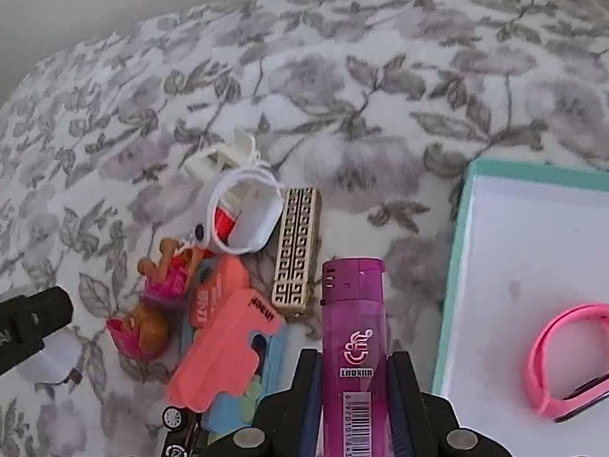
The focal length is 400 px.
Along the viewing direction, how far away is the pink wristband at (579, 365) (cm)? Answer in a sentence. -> The pink wristband at (579, 365) has a depth from the camera of 18.2 centimetres.
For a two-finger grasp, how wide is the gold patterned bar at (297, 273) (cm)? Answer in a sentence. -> The true width of the gold patterned bar at (297, 273) is 2.4 centimetres.
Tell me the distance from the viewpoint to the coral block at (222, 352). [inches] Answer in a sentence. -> In this image, the depth of the coral block at (222, 352) is roughly 7.1 inches.
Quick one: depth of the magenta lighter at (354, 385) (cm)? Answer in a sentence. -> Looking through the camera, the magenta lighter at (354, 385) is about 11.6 centimetres away.
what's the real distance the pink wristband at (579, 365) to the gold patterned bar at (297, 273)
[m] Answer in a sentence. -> Taking depth into account, the pink wristband at (579, 365) and the gold patterned bar at (297, 273) are 0.164 metres apart.
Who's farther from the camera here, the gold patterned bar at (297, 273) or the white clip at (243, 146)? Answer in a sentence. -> Between the gold patterned bar at (297, 273) and the white clip at (243, 146), the more distant from the lens is the white clip.
